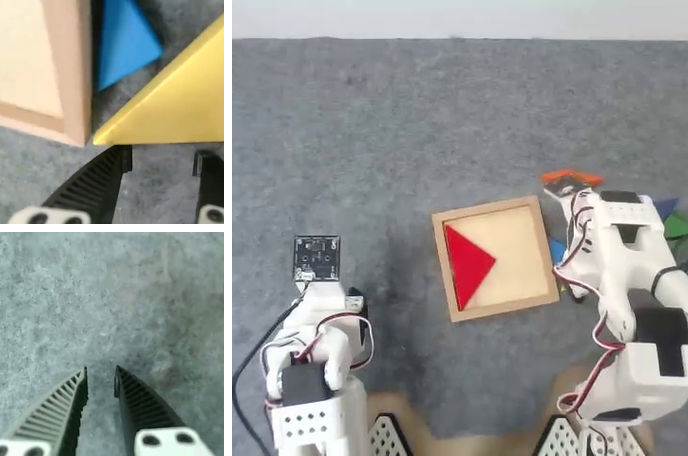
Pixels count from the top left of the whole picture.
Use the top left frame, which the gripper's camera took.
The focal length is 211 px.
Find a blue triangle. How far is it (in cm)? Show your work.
Position in the image: (120, 42)
Opposite edges: (100, 44), (160, 47)
Apparent size = sqrt((160 - 100)^2 + (47 - 44)^2) = 60 px
Actual size: about 2.7 cm
Distance = focal length * actual size / apparent size = 211 * 2.7 / 60 = 9.5 cm
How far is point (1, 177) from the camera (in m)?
0.17
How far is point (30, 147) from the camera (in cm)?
14.7
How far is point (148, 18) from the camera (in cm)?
9.2
